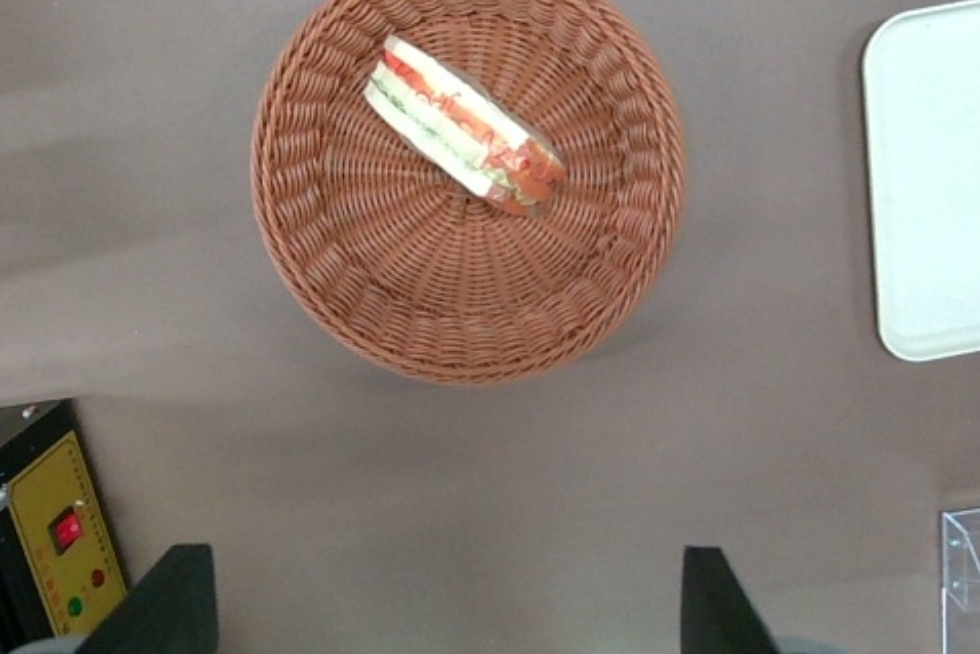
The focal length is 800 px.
Suppose the camera sits at the origin with axes x right, y down, z forward. Where, in centimeters, is the sandwich? (-3.0, -10.9, 47.6)
